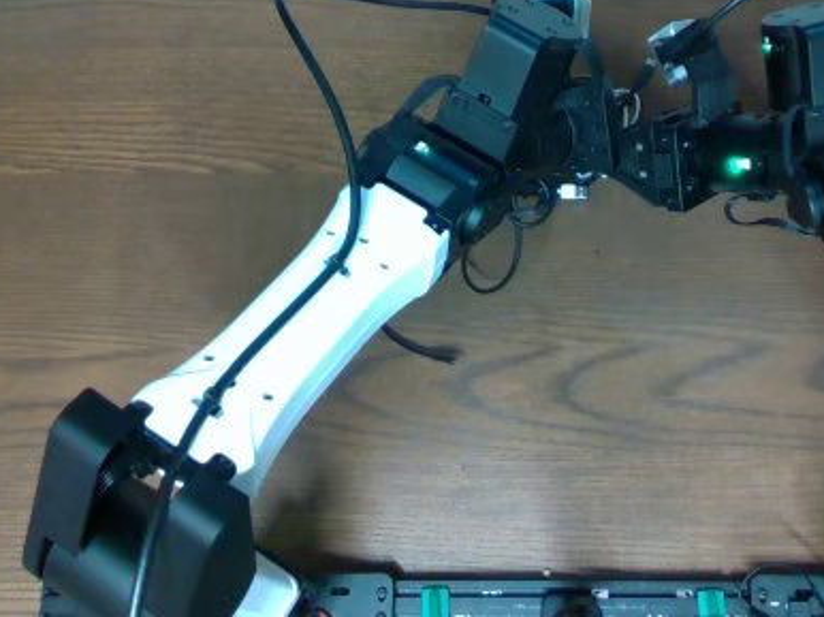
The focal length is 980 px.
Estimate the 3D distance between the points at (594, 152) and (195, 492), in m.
0.372
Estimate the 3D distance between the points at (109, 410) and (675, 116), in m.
0.453
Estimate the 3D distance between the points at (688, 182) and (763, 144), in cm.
5.8
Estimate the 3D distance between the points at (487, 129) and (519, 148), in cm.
4.2
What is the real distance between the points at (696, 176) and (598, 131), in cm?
8.8
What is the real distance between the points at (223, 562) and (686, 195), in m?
0.412
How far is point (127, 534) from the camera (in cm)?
45.3
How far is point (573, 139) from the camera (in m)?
0.666
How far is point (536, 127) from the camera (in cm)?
63.5
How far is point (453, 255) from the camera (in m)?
0.558
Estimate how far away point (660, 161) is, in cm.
71.4
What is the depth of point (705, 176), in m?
0.704
